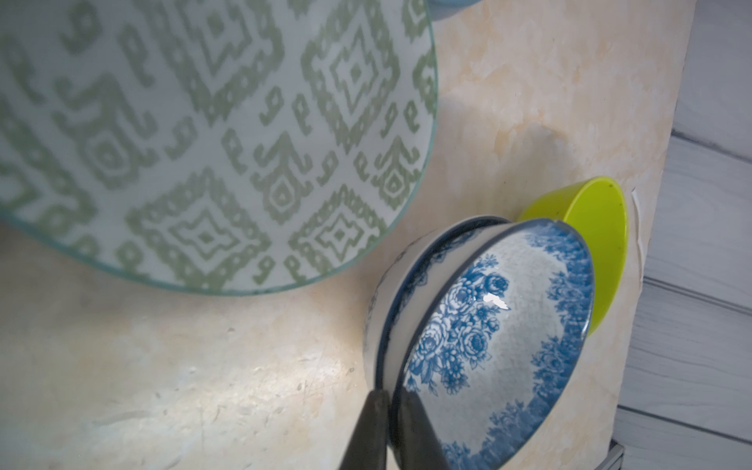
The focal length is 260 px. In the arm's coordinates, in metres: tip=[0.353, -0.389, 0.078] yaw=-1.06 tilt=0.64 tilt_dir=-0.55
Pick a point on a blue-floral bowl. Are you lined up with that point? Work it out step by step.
Blue-floral bowl: at (489, 361)
Where the gripper would land if lowered vertically: (324, 327)
Error right in the image: about 0.080 m
Error up in the image: about -0.022 m
Image right, in the arm's axes = (cos(yaw), sin(yaw)) = (cos(-1.06), sin(-1.06)) = (0.489, -0.872)
Image up, in the arm's axes = (-sin(yaw), cos(yaw)) = (0.872, 0.489)
Move = error right * image right + error up * image up = 0.080 * (0.489, -0.872) + (-0.022) * (0.872, 0.489) = (0.020, -0.081) m
Target = tip + move = (0.353, -0.389) + (0.020, -0.081) = (0.373, -0.470) m
Length of the move = sqrt(0.020^2 + (-0.081)^2) = 0.083 m
Lined up (within 0.02 m)? 0.083 >= 0.02, so no
